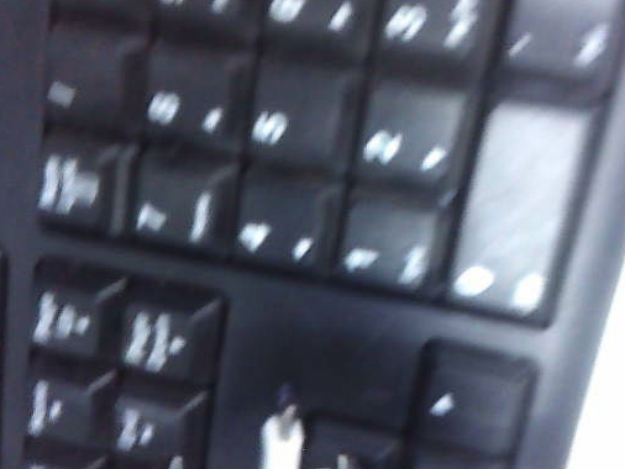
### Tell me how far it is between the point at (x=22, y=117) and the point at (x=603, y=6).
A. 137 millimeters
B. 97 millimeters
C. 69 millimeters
B

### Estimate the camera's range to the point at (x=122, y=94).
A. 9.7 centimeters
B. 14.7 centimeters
A

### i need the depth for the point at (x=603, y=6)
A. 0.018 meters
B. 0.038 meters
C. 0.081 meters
C

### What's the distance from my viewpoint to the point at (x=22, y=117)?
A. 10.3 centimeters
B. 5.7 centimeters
A

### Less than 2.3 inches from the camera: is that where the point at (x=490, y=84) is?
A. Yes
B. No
B

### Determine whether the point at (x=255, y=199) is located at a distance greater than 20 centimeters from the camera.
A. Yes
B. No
B

